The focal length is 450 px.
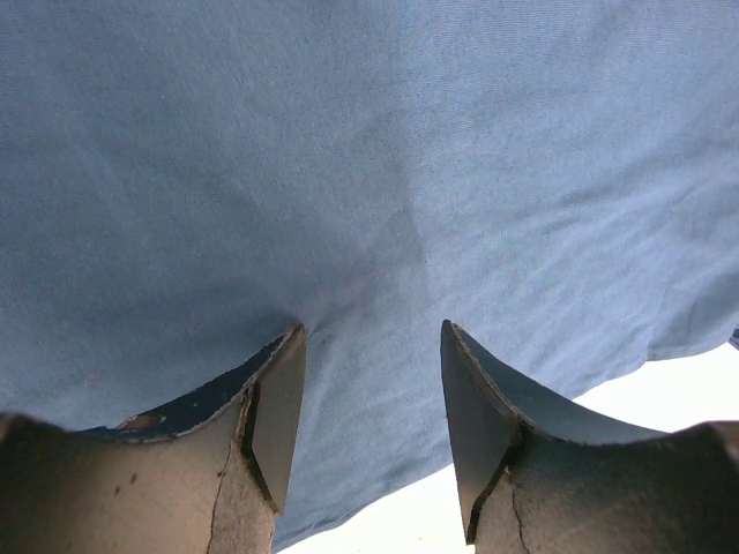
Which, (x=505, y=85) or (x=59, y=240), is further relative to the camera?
(x=505, y=85)

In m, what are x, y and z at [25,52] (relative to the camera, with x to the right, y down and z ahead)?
(-0.076, -0.049, 0.098)

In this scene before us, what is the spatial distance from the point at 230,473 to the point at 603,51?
7.11 inches

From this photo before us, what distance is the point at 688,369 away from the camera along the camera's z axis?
29.0cm

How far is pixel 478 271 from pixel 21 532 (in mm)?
160

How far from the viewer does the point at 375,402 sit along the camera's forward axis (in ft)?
0.60

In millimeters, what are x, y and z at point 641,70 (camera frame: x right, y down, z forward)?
(103, -81, 174)

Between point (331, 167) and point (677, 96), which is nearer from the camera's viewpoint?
point (331, 167)

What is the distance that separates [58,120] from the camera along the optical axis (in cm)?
10.5

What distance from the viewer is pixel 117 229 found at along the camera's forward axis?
0.388 feet

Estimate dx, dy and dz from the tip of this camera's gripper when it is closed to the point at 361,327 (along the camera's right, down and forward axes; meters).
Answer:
(-0.003, -0.001, 0.015)

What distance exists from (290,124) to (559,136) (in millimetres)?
103

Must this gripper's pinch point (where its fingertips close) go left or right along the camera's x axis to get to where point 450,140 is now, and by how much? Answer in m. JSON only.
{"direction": "right", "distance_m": 0.027}

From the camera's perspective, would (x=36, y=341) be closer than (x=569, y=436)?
No

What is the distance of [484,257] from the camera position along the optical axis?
17.6cm

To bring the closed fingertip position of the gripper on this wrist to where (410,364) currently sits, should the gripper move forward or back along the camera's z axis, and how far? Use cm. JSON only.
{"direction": "forward", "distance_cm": 3.2}

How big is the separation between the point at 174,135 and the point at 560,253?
153 mm

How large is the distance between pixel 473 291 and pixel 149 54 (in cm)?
13.3

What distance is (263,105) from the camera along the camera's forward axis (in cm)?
12.2

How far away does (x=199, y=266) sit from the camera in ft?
0.43

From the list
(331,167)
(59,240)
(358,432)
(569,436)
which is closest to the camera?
(569,436)

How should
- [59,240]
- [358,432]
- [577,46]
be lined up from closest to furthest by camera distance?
[59,240] < [577,46] < [358,432]

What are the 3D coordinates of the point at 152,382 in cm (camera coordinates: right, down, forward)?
(-6.9, 3.2, 13.9)

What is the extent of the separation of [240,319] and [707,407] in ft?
1.14

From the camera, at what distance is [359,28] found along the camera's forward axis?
0.410 feet

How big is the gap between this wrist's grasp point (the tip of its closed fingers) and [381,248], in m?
0.03

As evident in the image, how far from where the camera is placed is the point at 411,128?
14.3 centimetres
